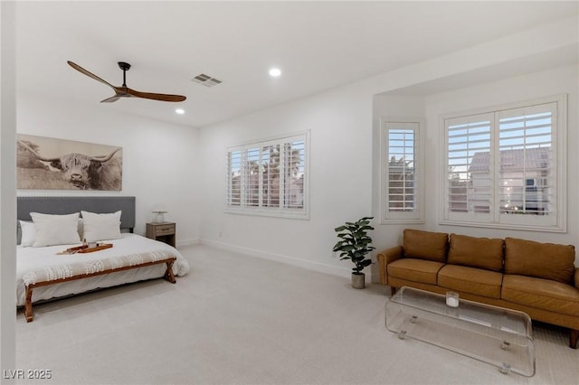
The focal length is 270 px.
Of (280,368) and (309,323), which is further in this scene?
(309,323)

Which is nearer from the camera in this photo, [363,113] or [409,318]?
[409,318]

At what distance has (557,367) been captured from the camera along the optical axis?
80.4 inches

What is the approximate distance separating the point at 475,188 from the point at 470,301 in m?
1.63

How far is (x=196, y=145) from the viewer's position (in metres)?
6.73

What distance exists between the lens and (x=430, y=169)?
3.91 metres

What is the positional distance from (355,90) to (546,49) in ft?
6.81

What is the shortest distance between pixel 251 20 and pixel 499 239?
358 cm

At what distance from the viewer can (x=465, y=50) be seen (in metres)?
3.09

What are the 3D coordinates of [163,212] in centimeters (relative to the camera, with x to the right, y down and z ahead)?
(-270, 44, 580)

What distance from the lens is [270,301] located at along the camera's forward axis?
3.21 metres

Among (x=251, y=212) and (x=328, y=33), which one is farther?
(x=251, y=212)

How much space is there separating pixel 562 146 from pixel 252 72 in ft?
12.3

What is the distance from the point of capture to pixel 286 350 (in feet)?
7.33

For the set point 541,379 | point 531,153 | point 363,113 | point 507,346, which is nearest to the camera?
point 541,379

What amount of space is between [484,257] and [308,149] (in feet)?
9.31

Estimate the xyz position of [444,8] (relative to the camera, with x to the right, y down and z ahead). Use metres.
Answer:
(1.38, -1.64, 2.42)

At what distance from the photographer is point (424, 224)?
3.95m

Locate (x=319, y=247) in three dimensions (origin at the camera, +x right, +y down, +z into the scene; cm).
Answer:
(50, 90, 446)

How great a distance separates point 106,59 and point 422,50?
12.4 feet

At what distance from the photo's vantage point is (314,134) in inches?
180

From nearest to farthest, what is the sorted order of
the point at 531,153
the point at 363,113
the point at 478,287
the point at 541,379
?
the point at 541,379 < the point at 478,287 < the point at 531,153 < the point at 363,113

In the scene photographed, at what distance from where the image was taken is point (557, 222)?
119 inches
